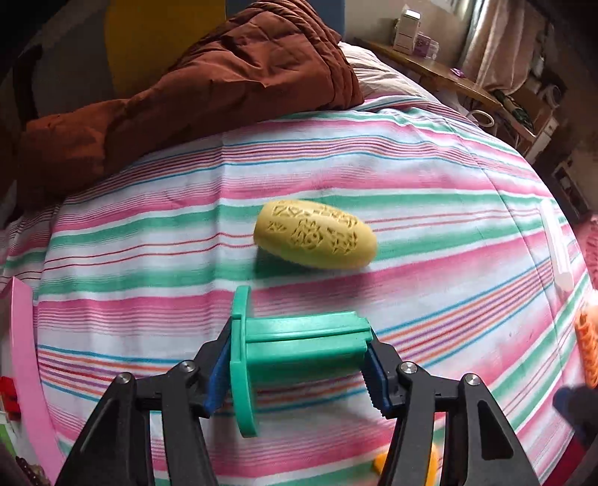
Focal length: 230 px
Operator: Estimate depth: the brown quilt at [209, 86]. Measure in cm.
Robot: 15.8 cm
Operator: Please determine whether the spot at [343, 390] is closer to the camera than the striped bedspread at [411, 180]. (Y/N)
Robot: Y
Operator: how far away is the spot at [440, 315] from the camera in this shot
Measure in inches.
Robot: 5.3 in
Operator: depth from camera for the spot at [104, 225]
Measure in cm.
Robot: 14.5 cm
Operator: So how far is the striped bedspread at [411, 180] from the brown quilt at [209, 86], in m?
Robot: 0.212 m
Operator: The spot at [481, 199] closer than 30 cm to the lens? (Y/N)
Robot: Y
